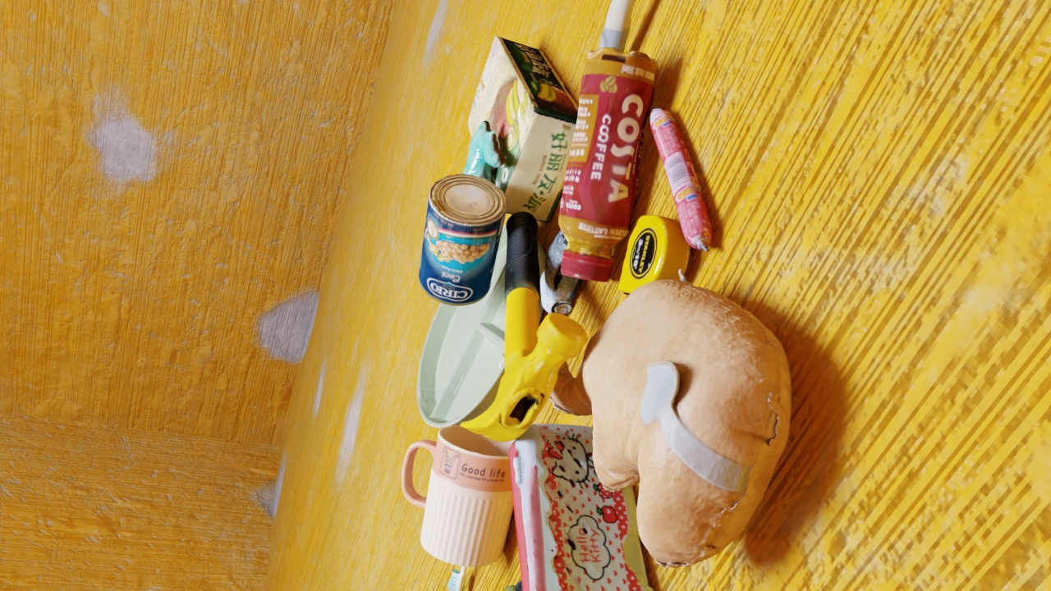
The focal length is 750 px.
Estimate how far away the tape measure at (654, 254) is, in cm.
51.8
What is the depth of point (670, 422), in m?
0.409
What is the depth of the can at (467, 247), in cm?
73.4
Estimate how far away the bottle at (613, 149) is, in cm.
59.0
